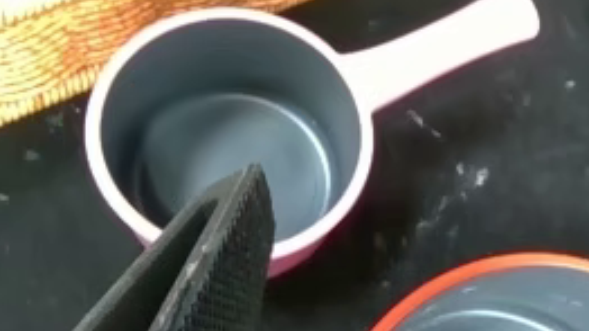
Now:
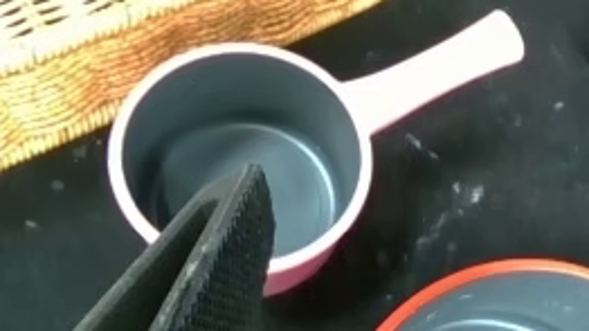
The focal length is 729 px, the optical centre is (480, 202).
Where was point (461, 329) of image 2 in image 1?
[462, 320]
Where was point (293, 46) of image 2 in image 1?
[289, 12]
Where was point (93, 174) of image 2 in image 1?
[70, 145]
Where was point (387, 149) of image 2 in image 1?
[388, 127]
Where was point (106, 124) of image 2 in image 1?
[85, 91]
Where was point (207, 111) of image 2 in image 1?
[196, 80]
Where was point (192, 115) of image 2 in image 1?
[179, 84]
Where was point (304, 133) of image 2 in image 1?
[300, 107]
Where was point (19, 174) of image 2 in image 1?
out of view
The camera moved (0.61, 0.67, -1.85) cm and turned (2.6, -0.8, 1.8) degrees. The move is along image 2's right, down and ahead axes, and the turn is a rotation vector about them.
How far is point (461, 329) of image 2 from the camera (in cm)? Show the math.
Same point in image 1: (462, 320)
Lens distortion: small
Without the rotation = (462, 320) rotated by (-2.6, 0.8, -1.8) degrees = (476, 355)
Parallax in y = 355 - 329 = 26 px
Pixels from centre = 355 - 202 = 153 px
Depth = (focal length × move down - pixels from centre × move ahead) / parallax = (729 × 0.67 - 153 × (-1.85)) / 26 = (488.43 - (-283.05)) / 26 = 771.48 / 26 = 29.7 cm
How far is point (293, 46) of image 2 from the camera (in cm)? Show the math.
Same point in image 1: (289, 12)
Lens distortion: small
Without the rotation = (289, 12) rotated by (-2.6, 0.8, -1.8) degrees = (297, 53)
Parallax in y = 53 - 46 = 7 px, too small to triangulate
Depth ≈ 33.3 cm
